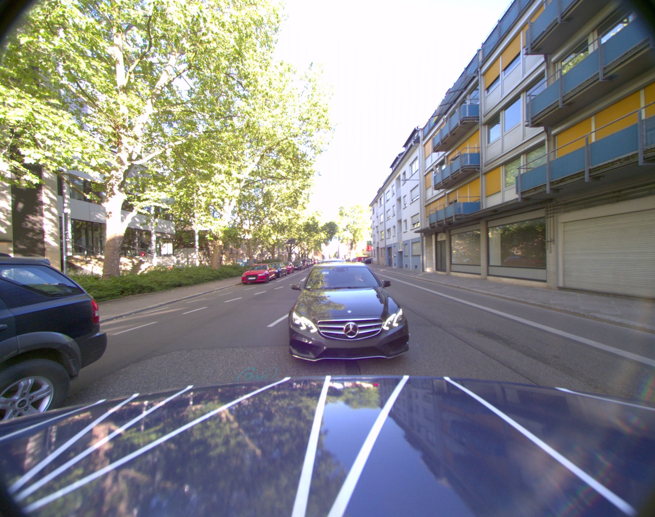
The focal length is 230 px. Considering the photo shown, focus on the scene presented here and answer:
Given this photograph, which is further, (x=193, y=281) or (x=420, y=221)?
(x=420, y=221)

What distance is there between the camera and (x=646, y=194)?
6.31 m

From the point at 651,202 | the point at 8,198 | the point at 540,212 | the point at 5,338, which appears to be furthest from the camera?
the point at 8,198

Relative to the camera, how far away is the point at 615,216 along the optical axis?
278 inches

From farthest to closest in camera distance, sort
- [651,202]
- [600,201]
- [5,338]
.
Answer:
[600,201] → [651,202] → [5,338]

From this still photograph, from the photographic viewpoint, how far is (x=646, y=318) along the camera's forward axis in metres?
5.48

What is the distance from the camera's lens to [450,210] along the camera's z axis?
45.4ft

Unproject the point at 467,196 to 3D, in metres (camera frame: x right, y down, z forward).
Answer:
(8.79, -4.12, 14.57)

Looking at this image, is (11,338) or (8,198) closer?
(11,338)

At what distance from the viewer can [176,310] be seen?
866cm

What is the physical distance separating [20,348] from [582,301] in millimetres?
12178

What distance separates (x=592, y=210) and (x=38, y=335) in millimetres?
12999

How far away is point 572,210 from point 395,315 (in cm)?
957

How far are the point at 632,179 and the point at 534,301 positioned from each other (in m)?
4.14

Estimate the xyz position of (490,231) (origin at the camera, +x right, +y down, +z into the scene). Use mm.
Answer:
(8942, -1648, 12721)

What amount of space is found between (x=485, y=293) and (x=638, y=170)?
227 inches

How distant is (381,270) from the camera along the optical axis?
29.2 metres

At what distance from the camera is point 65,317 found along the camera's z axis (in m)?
2.47

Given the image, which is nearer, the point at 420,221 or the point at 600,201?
the point at 600,201

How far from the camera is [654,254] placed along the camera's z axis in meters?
6.24

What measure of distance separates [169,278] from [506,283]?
706 inches

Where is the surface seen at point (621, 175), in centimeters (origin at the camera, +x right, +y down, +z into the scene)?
(751, -219, 591)

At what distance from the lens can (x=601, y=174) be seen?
619cm
